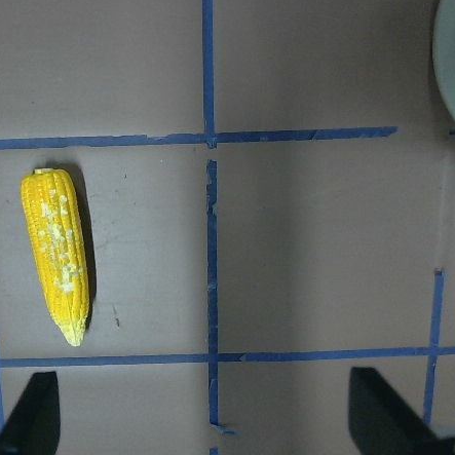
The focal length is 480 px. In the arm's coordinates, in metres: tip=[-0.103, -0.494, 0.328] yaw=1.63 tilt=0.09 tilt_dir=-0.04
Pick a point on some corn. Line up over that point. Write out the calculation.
Corn: at (49, 203)
Going straight down, the gripper lands at: (178, 203)
Error right in the picture ≈ -0.123 m
Error up in the picture ≈ 0.006 m
Picture right, in the arm's axes = (cos(yaw), sin(yaw)) = (cos(1.63), sin(1.63)) = (-0.059, 0.998)
Picture up, in the arm's axes = (-sin(yaw), cos(yaw)) = (-0.998, -0.059)
Move = error right × picture right + error up × picture up = -0.123 × (-0.059, 0.998) + 0.006 × (-0.998, -0.059) = (0.001, -0.123) m
New position = tip + move = (-0.103, -0.494) + (0.001, -0.123) = (-0.102, -0.617) m
Distance to move = √(0.001² + (-0.123)²) = 0.123 m
Lined up to begin with (within 0.02 m)? 0.123 ≥ 0.02, so no
